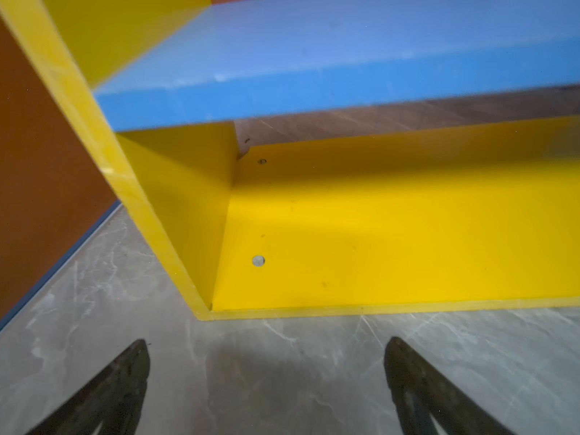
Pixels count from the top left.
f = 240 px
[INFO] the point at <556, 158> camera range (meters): 0.252
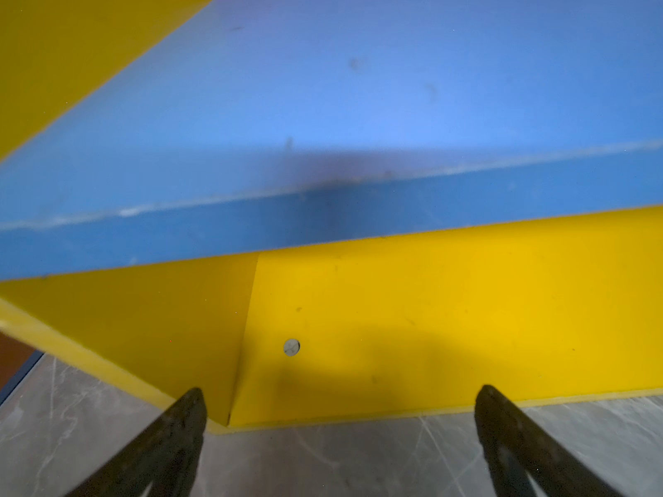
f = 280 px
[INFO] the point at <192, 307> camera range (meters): 0.130
